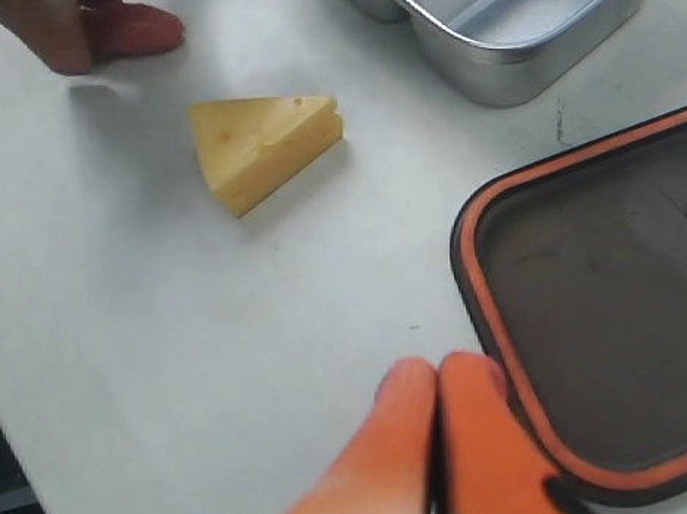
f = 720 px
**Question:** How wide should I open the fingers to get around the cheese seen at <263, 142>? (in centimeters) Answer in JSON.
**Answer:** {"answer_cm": 6.2}

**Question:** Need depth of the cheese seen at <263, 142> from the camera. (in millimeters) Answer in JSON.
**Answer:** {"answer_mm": 333}

